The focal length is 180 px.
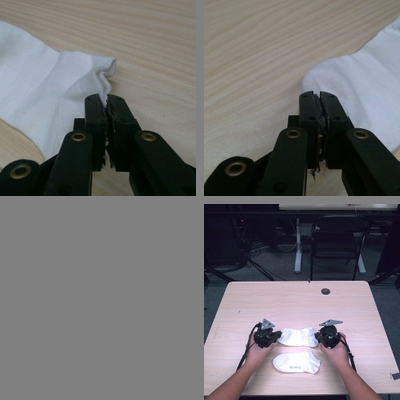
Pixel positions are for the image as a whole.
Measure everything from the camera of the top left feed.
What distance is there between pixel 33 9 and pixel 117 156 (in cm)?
20.6

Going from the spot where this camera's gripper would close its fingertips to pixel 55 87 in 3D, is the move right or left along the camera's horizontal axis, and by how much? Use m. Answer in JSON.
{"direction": "left", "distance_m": 0.037}

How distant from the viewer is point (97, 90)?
123mm

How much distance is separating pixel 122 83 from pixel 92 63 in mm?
33

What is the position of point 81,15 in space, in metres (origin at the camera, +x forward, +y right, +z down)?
(0.196, -0.019, -0.092)

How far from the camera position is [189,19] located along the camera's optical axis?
0.594ft

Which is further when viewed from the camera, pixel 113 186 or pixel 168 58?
pixel 168 58

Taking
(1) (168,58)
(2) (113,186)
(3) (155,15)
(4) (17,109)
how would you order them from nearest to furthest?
1. (2) (113,186)
2. (4) (17,109)
3. (1) (168,58)
4. (3) (155,15)

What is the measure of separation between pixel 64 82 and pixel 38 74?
0.111ft

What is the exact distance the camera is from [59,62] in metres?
0.160

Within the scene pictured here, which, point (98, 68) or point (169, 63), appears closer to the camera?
point (98, 68)

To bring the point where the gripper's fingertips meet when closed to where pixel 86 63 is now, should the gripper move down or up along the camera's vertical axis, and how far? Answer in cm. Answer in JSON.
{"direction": "up", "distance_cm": 3.4}

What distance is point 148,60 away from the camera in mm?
161

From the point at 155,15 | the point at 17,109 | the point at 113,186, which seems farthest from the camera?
the point at 155,15

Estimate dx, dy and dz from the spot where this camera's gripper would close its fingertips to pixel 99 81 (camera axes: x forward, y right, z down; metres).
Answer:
(0.012, -0.001, -0.018)

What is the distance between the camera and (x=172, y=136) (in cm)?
12.9

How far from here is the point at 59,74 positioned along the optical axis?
0.491 feet

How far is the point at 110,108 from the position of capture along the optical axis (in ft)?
0.306

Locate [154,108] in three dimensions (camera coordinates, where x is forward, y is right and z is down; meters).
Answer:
(0.140, 0.043, 0.008)

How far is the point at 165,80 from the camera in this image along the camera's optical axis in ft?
0.494

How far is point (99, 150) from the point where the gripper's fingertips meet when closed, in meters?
0.038

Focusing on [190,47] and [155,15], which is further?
[155,15]

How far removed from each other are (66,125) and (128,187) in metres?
0.056

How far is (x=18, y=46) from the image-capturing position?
16.9cm

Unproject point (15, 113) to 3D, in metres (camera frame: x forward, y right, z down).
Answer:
(0.138, -0.066, 0.012)

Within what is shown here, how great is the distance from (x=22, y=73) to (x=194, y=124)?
14.9 centimetres
